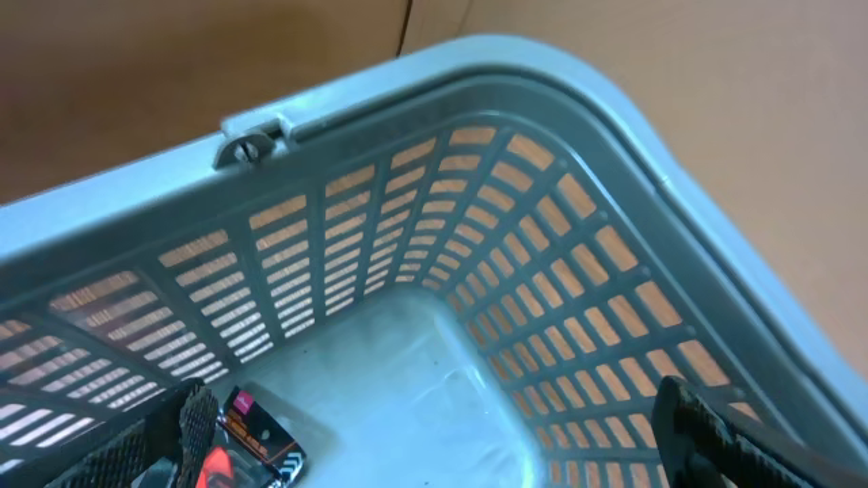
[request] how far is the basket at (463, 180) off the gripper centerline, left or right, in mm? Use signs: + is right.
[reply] 18
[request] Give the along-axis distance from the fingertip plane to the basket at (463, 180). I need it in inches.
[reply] 7.5
